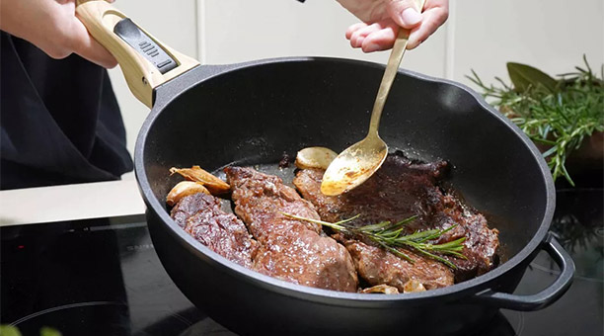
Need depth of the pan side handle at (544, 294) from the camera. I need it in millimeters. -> 760 millimeters.
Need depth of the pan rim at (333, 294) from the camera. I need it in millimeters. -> 738 millimeters.
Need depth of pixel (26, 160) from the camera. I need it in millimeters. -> 1120 millimeters.
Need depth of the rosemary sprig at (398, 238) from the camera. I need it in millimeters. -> 875 millimeters.
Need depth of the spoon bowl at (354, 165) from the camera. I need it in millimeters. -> 936 millimeters.
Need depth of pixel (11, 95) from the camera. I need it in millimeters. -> 1096 millimeters.
